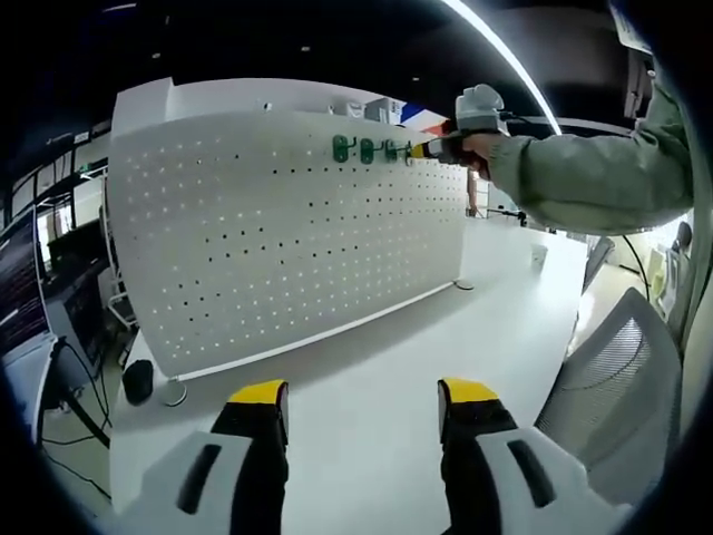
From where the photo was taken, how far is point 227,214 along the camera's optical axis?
0.870 feet

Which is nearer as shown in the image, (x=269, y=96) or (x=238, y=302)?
(x=238, y=302)

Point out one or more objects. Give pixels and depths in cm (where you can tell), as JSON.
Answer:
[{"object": "white pegboard", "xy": [279, 234], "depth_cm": 31.5}, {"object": "white table", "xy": [445, 334], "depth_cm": 40.6}, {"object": "grey mesh chair", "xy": [618, 379]}]

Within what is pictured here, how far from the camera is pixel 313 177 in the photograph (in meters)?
0.32

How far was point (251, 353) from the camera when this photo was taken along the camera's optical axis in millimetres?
337

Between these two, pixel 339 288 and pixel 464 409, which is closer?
pixel 464 409

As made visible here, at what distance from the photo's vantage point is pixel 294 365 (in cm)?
34.1

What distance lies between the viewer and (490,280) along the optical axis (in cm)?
63.3

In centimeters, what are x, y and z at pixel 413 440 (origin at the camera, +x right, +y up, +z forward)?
(6.0, -19.1, 21.4)

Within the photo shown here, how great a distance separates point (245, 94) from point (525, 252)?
10.159 feet

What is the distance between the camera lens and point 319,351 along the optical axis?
0.37m

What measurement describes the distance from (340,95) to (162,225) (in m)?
3.35

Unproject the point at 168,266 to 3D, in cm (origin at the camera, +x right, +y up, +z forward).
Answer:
(-25.1, 0.7, 23.3)

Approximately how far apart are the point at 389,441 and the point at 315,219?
12.37 inches

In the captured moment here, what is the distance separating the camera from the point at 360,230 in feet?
1.29

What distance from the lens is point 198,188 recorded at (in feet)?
0.76

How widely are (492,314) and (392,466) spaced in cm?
39.1
